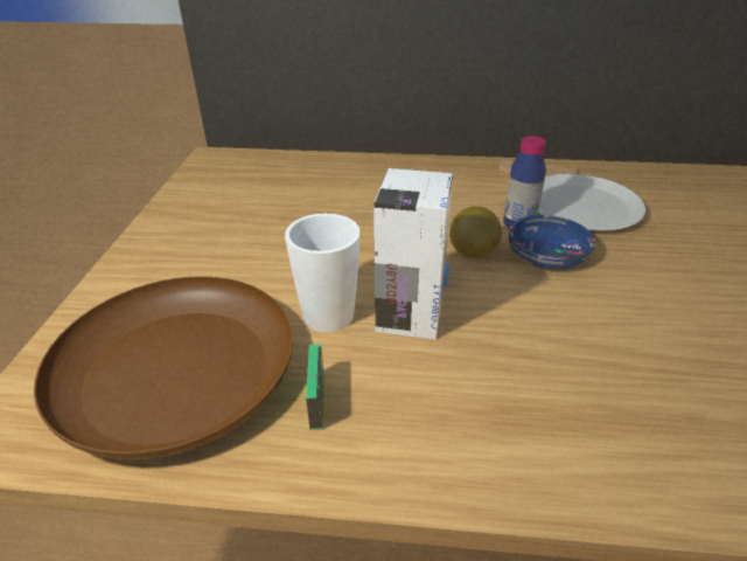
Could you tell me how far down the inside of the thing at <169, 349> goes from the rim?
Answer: roughly 3.0 cm
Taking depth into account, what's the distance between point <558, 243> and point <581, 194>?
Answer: roughly 15.4 cm
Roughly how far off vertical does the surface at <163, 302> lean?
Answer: roughly 54°
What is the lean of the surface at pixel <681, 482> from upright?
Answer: roughly 90°
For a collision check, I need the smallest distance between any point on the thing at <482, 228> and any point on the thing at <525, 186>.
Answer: roughly 5.5 cm
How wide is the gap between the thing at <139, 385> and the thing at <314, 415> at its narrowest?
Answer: roughly 1.9 cm
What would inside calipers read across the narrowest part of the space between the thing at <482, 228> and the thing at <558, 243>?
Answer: roughly 1.2 cm
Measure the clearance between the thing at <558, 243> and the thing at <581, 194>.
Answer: roughly 0.7 cm
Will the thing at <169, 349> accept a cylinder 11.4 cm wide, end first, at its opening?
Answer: yep
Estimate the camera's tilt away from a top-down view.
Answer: roughly 53°
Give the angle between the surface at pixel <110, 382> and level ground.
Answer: roughly 0°
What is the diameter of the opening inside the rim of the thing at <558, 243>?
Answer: roughly 9.9 cm
